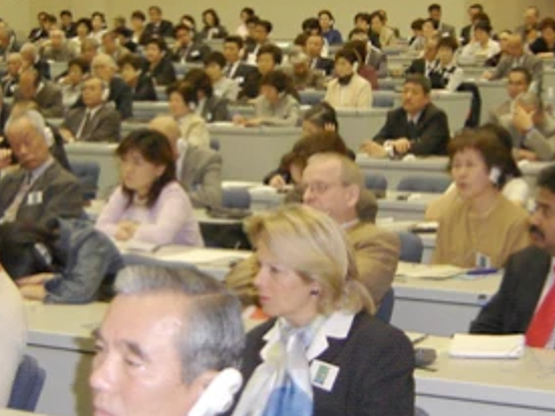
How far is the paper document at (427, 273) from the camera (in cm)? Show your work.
Edges: (397, 269), (461, 274)
True size ~ 25.3 cm
Size in the image = sqrt((461 - 397)**2 + (274 - 269)**2) = 64 px
Focal length ~ 1550 px
Distance from the camera = focal length * true size / size in the image = 1550 * 25.3 / 64 = 612.7 cm
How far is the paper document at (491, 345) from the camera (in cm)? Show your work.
Edges: (448, 346), (525, 347)
True size ~ 22.8 cm
Size in the image = sqrt((525 - 448)**2 + (347 - 346)**2) = 77 px
Distance from the camera = focal length * true size / size in the image = 1550 * 22.8 / 77 = 459.0 cm
